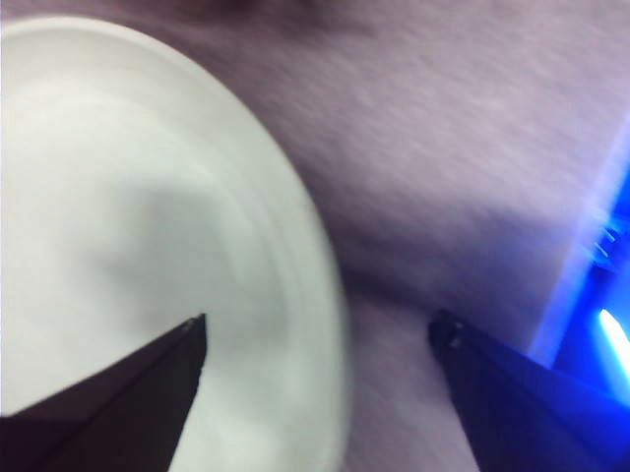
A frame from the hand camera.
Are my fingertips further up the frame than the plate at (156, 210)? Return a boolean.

False

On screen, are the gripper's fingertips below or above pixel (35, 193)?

Below

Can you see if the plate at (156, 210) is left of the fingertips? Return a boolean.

True

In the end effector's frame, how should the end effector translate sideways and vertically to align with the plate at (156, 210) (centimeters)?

Left 5.9 cm, up 2.5 cm

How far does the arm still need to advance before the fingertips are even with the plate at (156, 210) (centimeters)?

3.7 cm

